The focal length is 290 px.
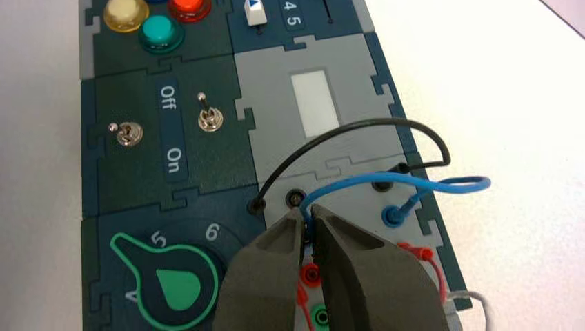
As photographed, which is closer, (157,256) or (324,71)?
(157,256)

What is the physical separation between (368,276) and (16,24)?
0.440m

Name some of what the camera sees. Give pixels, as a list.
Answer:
- blue wire (408, 180)
- black lead (359, 125)

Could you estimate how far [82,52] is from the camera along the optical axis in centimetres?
21.1

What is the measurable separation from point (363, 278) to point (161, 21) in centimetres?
21.8

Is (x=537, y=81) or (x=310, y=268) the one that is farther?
(x=537, y=81)

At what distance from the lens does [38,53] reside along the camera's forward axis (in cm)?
30.9

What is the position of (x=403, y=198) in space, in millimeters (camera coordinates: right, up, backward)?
(73, -20, -185)

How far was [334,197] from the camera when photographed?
0.185 metres

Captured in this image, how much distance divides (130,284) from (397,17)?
0.362 metres

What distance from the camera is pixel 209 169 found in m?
0.188

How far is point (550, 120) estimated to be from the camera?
30.2 centimetres

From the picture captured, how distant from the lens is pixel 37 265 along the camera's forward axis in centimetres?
25.1

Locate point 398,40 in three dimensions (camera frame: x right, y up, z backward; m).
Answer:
(0.122, 0.141, -0.324)

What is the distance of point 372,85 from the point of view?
0.208m

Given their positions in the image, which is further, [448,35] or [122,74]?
[448,35]

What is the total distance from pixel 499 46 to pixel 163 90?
1.170 feet

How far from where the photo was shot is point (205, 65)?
20.9cm
